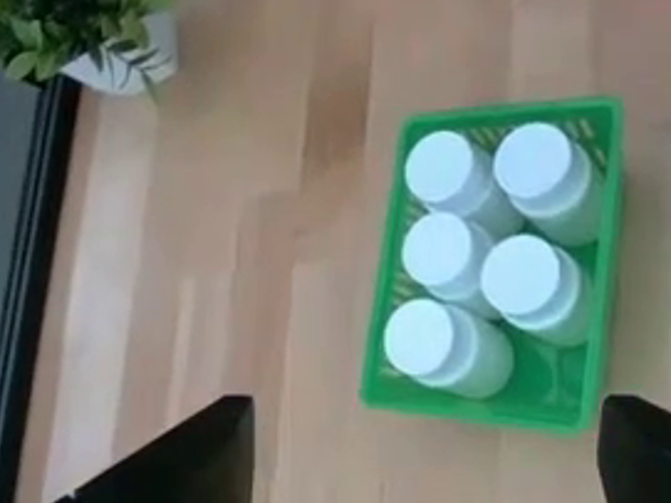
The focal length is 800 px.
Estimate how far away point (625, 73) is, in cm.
42.0
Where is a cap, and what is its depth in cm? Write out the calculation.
Position in the image: (523, 268)
Opposite edges: (481, 276), (563, 276)
Apparent size = 563 - 481 = 82 px
Physical size ≈ 3.5 cm
Distance = focal length × physical size / apparent size = 800 × 3.5 / 82 = 34.1 cm
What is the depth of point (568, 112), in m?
0.374
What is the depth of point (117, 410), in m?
0.570
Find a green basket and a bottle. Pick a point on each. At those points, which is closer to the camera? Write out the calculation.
Green basket: at (550, 392), depth ≈ 39.8 cm
Bottle: at (446, 345), depth ≈ 36.1 cm
Depths: 36.1 < 39.8
Closer: bottle
